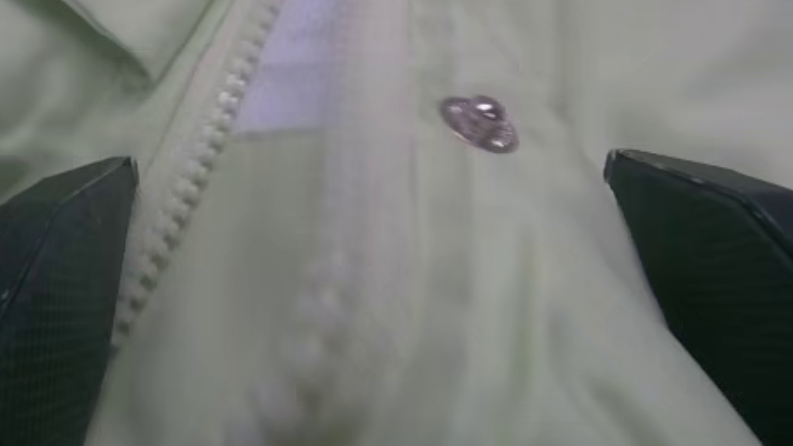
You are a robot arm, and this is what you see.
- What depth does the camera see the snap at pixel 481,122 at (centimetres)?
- 9.8 centimetres
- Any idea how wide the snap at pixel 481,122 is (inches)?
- 0.5 inches
